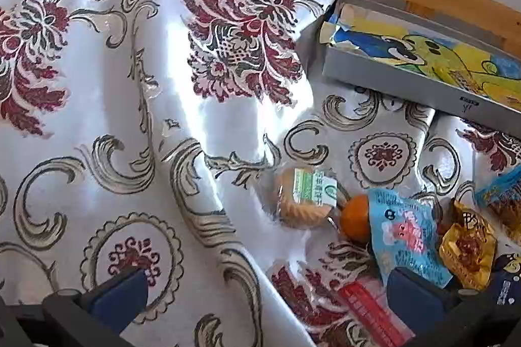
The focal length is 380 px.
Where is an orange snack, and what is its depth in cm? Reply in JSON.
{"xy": [356, 228], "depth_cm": 28.7}
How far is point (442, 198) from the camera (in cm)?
32.4
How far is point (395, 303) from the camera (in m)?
0.122
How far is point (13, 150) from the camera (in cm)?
21.1
